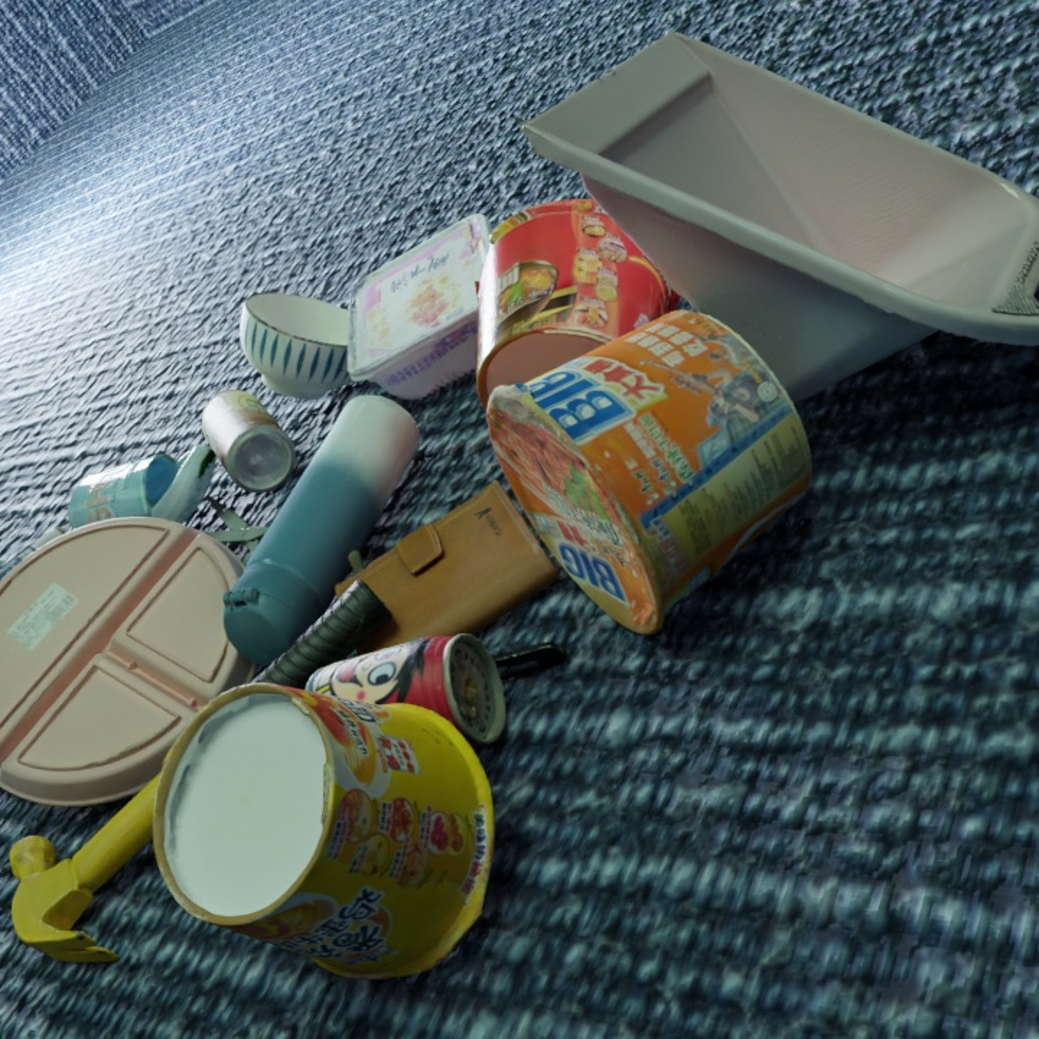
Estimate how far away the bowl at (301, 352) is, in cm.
114.7
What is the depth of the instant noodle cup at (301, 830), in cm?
62.5
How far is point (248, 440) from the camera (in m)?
1.09
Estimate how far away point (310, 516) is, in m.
0.88
